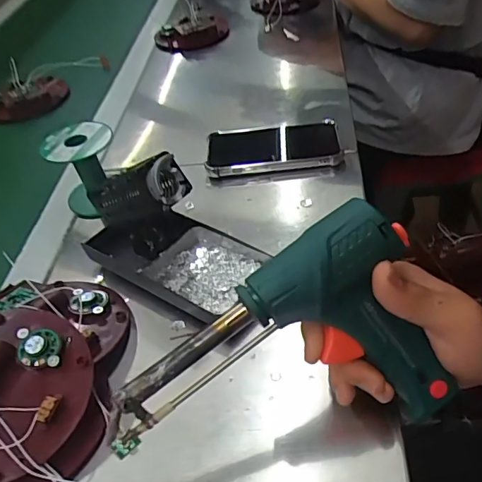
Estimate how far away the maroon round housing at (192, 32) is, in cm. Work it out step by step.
Edges: (154, 40), (229, 27)
True size: about 12.4 cm
Apparent size = sqrt((229 - 154)^2 + (40 - 27)^2) = 76 px
Focal length: about 460 px
Depth = focal length * true size / apparent size = 460 * 12.4 / 76 = 75.1 cm
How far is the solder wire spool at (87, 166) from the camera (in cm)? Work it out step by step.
Edges: (83, 121), (84, 219)
True size: about 10.1 cm
Apparent size = sqrt((84 - 83)^2 + (219 - 121)^2) = 98 px
Depth = focal length * true size / apparent size = 460 * 10.1 / 98 = 47.4 cm
